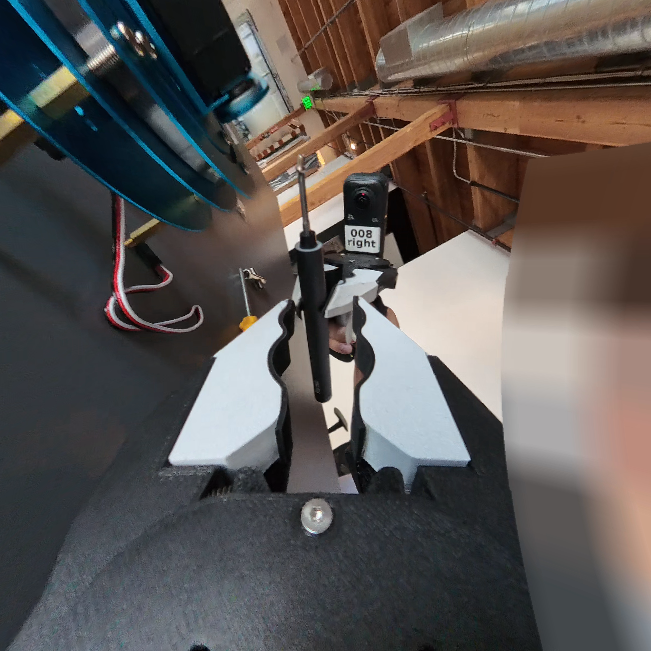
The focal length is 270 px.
**Can you measure pixel (468, 94) to the small metal cross wrench located at (252, 274)? Round it.**
3.3 metres

**Is the small metal cross wrench located at (252, 274) nearer the camera than pixel (435, 148), or is it the reverse?**
the small metal cross wrench located at (252, 274)

**What is the depth value of pixel (502, 119)? Round it.**
2.1 metres

**how far is it pixel (558, 96) to pixel (502, 119)
Round it.**
0.5 metres

